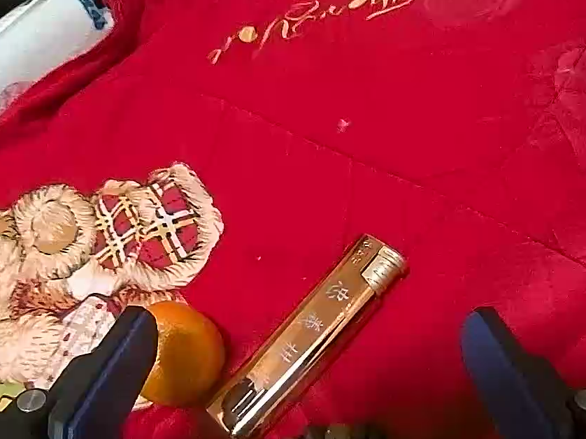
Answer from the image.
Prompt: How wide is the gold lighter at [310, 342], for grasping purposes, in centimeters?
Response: about 1.7 centimeters

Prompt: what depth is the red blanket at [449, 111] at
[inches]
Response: about 7.6 inches

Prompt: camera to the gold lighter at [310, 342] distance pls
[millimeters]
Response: about 128 millimeters

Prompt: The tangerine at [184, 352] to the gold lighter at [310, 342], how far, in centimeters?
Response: about 4.1 centimeters

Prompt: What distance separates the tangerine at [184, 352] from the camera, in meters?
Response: about 0.128 meters

